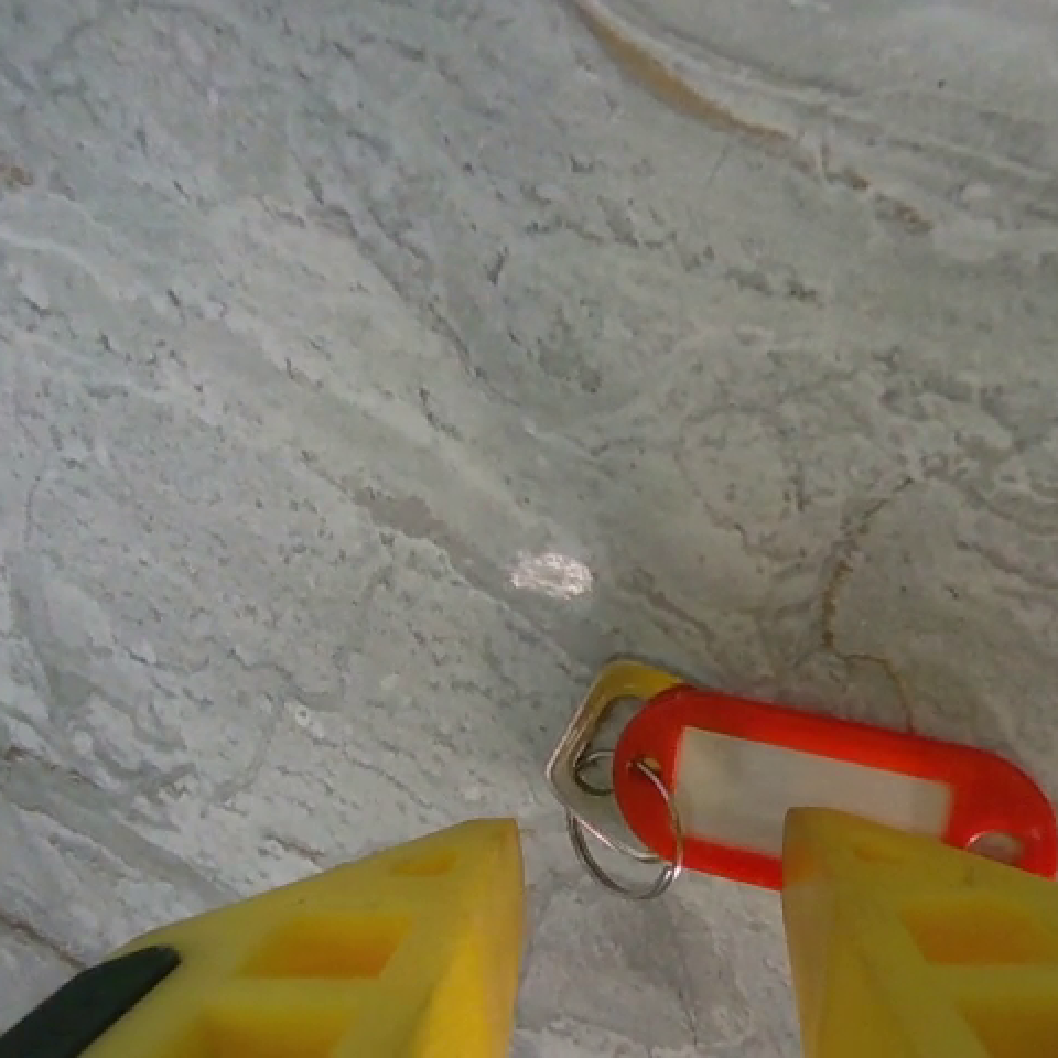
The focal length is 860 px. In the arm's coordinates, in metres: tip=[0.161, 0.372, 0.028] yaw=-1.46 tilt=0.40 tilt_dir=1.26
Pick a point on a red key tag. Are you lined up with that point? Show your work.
Red key tag: at (737, 761)
Spot straight below the gripper: (682, 806)
Error right in the image ≈ 0.007 m
Error up in the image ≈ 0.007 m
Image right, in the arm's axes = (cos(yaw), sin(yaw)) = (cos(-1.46), sin(-1.46)) = (0.111, -0.994)
Image up, in the arm's axes = (-sin(yaw), cos(yaw)) = (0.994, 0.111)
Move = error right · image right + error up · image up = 0.007 · (0.111, -0.994) + 0.007 · (0.994, 0.111) = (0.008, -0.006) m
Goal = tip + move = (0.161, 0.372) + (0.008, -0.006) = (0.169, 0.366) m
Distance to move = √(0.008² + (-0.006)²) = 0.010 m
Lined up (within 0.02 m)? 0.010 < 0.02, so yes
